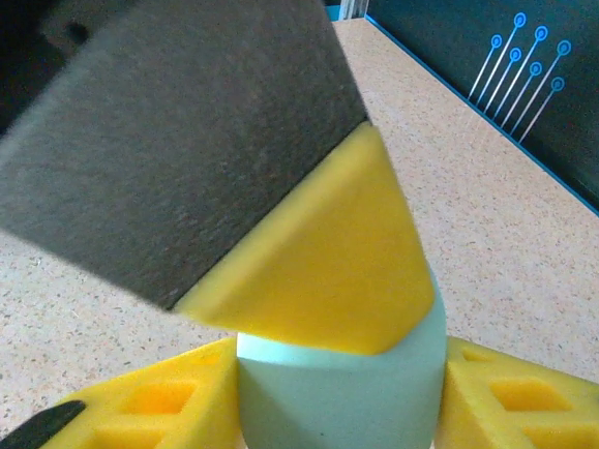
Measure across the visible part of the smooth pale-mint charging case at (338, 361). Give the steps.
Physical size ≈ 4.0 cm
Edges: (239, 361), (445, 361)
Size in pixels = 445 − 239 = 206 px
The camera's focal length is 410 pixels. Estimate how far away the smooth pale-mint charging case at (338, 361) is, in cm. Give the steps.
Distance = focal length × physical size / size in pixels = 410 × 4.0 / 206 = 8.0 cm
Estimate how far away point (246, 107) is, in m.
0.049
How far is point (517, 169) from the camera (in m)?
0.522
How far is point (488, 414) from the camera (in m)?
0.060
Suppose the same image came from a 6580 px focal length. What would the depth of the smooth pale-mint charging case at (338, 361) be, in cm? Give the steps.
Distance = focal length × physical size / size in pixels = 6580 × 4.0 / 206 = 127.8 cm
